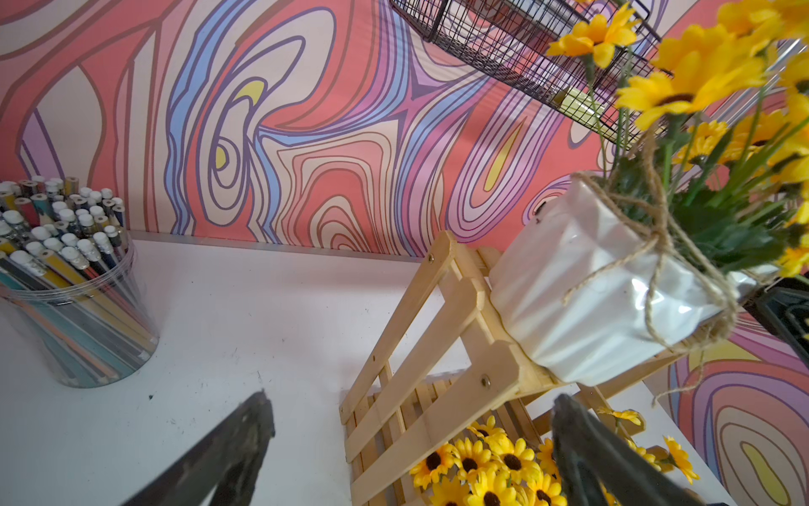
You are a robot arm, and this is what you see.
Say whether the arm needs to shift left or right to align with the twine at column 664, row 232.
That's right.
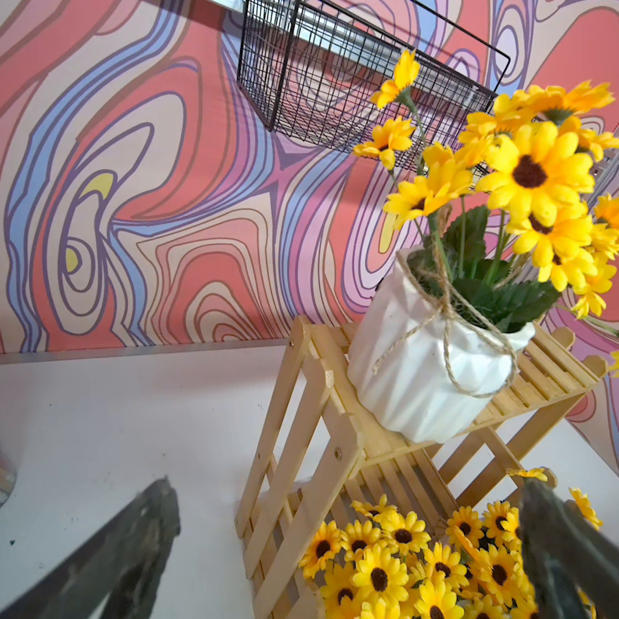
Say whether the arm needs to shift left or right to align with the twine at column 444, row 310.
That's right.
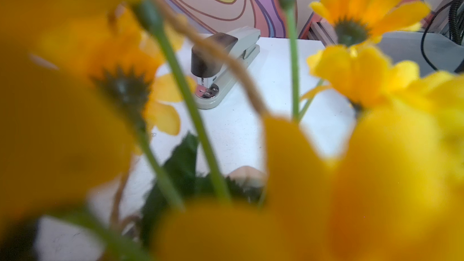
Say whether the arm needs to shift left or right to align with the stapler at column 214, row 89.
That's left.
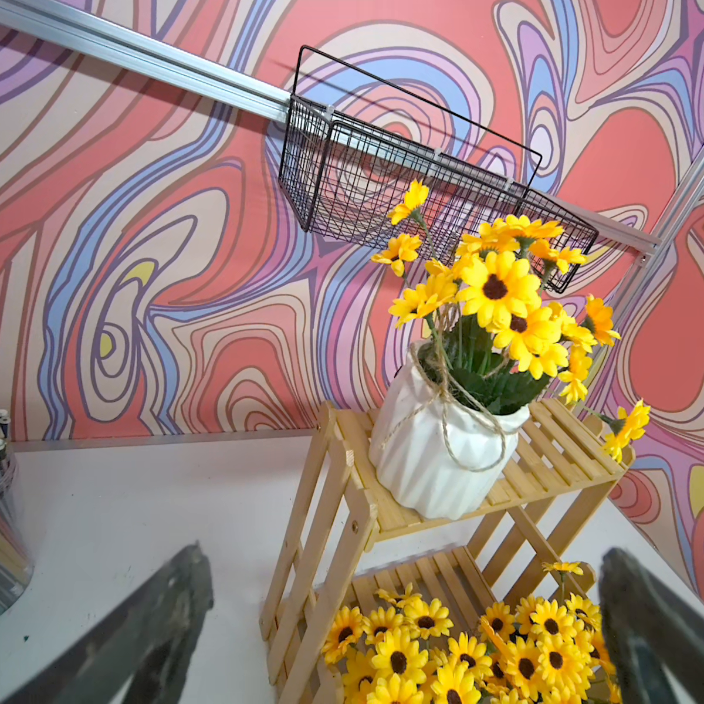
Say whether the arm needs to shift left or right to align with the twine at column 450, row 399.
That's right.
